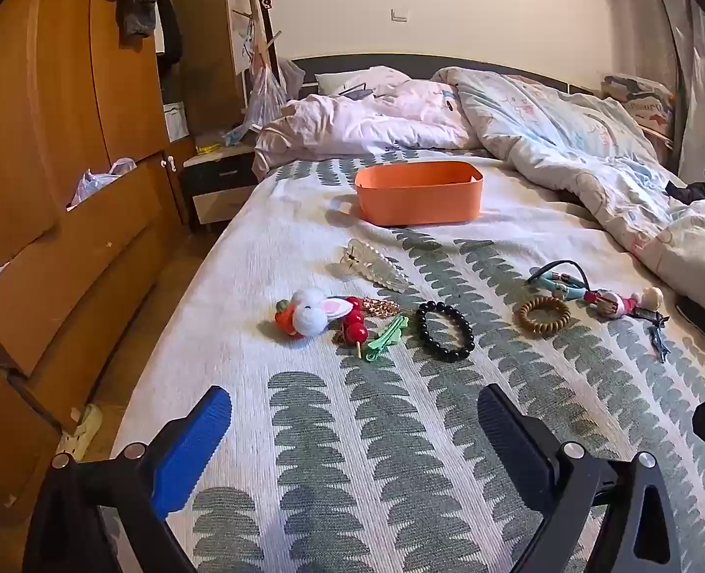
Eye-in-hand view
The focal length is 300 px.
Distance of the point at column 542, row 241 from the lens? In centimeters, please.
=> The camera is 37.2 centimeters from the point at column 542, row 241.
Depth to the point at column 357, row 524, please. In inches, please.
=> I'd estimate 5.5 inches.
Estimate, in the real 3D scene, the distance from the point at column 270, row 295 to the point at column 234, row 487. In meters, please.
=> I'd say 0.205 meters.
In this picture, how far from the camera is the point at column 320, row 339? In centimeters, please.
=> The point at column 320, row 339 sits about 27.4 centimeters away.
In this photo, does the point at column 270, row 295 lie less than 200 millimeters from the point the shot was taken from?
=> no
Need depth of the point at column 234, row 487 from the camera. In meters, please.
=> I'd estimate 0.156 meters.
